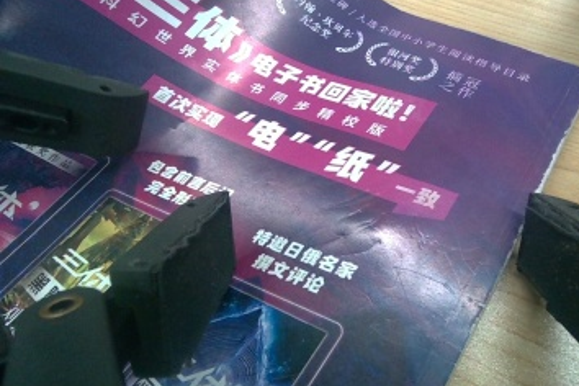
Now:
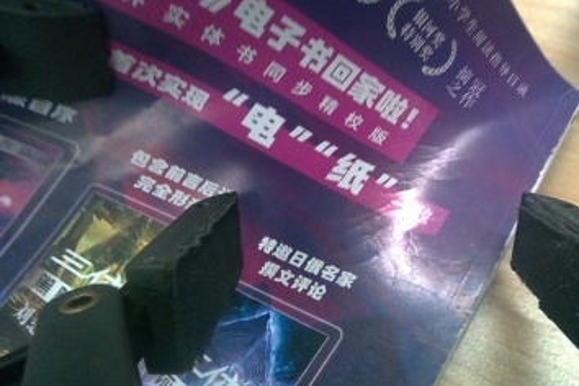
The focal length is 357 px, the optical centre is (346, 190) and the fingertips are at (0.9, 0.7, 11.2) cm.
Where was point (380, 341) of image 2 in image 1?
[385, 337]
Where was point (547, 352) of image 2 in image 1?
[564, 342]
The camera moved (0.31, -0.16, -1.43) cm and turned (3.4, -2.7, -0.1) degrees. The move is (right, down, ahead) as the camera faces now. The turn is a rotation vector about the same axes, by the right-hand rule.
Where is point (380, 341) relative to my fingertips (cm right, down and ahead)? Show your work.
Match in image 1: (385, 337)
Lens distortion: small
Corrected for the turn = (385, 337) rotated by (-3.4, 2.7, 0.1) degrees = (403, 364)
Shift in x = 403 − 380 = 23 px
Pixels from centre = 403 − 346 = 57 px
Depth = (focal length × move right − pixels from centre × move ahead) / shift = (357 × 0.31 − 57 × (-1.43)) / 23 = (110.67 − (-81.51)) / 23 = 192.18 / 23 = 8.4 cm
Right of the camera = (x − centre x) × depth / focal length = (380 − 346) × 8.4 / 357 = 0.8 cm
Down from the camera = (y − centre y) × depth / focal length = (341 − 190) × 8.4 / 357 = 3.6 cm
From the fingertips = (right, down, depth) − fingertips = (0.8, 3.6, 8.4) − (0.9, 0.7, 11.2) = (-0.1, 2.9, -2.8) cm
Between the fingers? no
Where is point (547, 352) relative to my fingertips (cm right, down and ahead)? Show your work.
Match in image 1: (564, 342)
Lens distortion: small
Corrected for the turn = (564, 342) rotated by (-3.4, 2.7, 0.1) degrees = (594, 373)
Shift in x = 594 − 547 = 47 px
Pixels from centre = 594 − 346 = 248 px
Depth = (focal length × move right − pixels from centre × move ahead) / shift = (357 × 0.31 − 248 × (-1.43)) / 47 = (110.67 − (-354.64)) / 47 = 465.31 / 47 = 9.9 cm
Right of the camera = (x − centre x) × depth / focal length = (547 − 346) × 9.9 / 357 = 5.6 cm
Down from the camera = (y − centre y) × depth / focal length = (352 − 190) × 9.9 / 357 = 4.5 cm
From the fingertips = (right, down, depth) − fingertips = (5.6, 4.5, 9.9) − (0.9, 0.7, 11.2) = (4.7, 3.8, -1.3) cm
Between the fingers? no
